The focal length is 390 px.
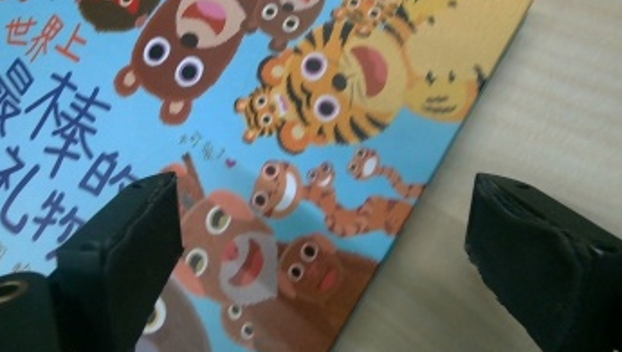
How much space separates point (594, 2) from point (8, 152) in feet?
0.724

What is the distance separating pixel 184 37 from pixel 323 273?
10.2 cm

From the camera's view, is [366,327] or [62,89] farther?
[62,89]

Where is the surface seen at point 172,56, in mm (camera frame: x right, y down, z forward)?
(-53, -46, 146)

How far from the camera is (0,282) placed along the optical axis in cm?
6.0

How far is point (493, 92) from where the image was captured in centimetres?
12.2

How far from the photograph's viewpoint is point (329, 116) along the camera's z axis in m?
0.124

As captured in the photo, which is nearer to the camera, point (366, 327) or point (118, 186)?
point (366, 327)

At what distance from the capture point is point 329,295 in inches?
4.42

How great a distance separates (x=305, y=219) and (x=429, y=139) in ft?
0.141

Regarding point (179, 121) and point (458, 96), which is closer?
point (458, 96)

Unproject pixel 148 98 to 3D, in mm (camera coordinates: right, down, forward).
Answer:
(-62, -29, 145)

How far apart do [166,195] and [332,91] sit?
0.063 m

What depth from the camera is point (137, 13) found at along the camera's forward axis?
15.6 centimetres

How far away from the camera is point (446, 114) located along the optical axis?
114mm

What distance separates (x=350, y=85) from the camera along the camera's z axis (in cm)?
12.4

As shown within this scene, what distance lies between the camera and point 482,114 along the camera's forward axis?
0.398 ft

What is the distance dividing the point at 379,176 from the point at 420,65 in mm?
36

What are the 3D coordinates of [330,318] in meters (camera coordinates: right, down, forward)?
(0.005, 0.040, 0.111)

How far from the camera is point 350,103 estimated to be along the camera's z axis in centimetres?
12.3

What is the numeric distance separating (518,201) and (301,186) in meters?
0.060
